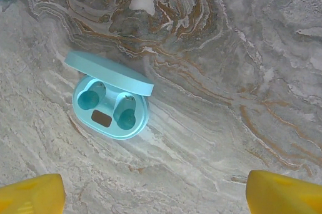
The light blue charging case located at (111, 105) left of the gripper? -> yes
How far ahead of your fingertips is the light blue charging case located at (111, 105), counting only the way the gripper faces? A rough figure will do. -> Close to 8 centimetres.
